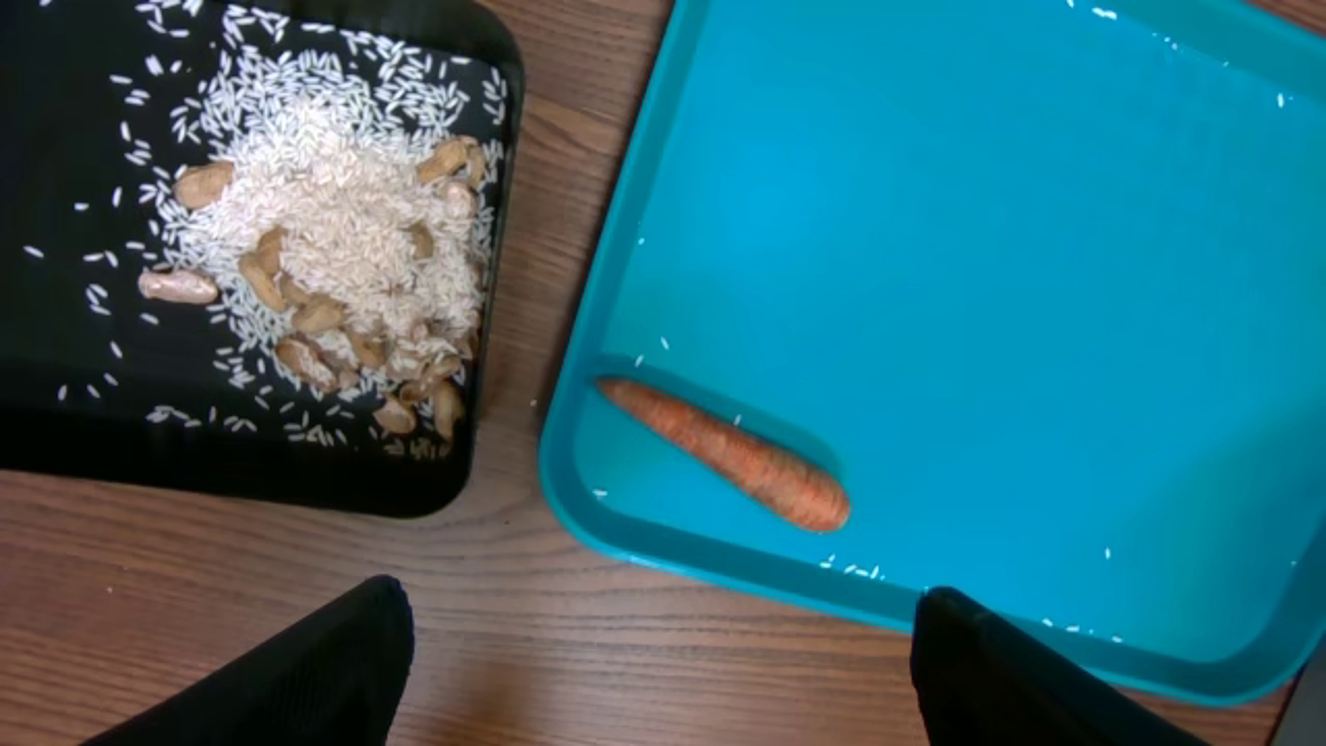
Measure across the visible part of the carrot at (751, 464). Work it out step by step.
Real size ~ 12.2 cm
Edges: (601, 377), (846, 520)
Size in pixels = sqrt((846 - 601)**2 + (520 - 377)**2) = 284 px
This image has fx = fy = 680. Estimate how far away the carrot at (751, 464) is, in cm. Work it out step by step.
Depth = focal length * real size / size in pixels = 680 * 12.2 / 284 = 29.2 cm
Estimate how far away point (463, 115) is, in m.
0.26
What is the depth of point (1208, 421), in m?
0.33
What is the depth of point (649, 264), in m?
0.28
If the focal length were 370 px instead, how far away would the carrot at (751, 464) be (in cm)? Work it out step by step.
Depth = focal length * real size / size in pixels = 370 * 12.2 / 284 = 15.9 cm
